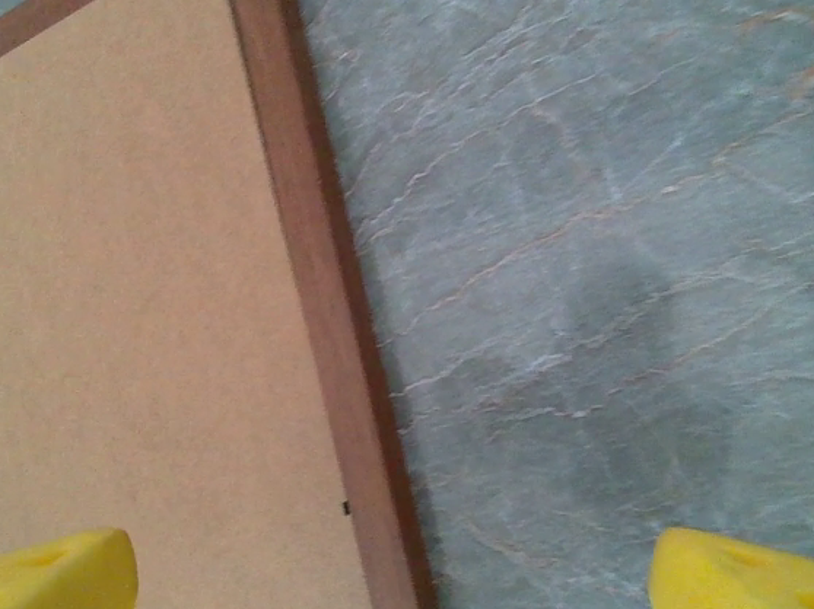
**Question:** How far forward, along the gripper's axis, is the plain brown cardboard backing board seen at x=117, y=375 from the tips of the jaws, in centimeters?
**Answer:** 12.3 centimeters

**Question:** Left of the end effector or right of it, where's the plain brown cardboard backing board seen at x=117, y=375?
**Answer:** left

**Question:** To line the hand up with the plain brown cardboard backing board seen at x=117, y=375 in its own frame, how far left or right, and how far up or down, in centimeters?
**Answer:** 10.6 centimeters left, then 3.5 centimeters down

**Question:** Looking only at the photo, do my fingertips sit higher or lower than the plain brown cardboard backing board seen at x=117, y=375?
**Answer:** lower

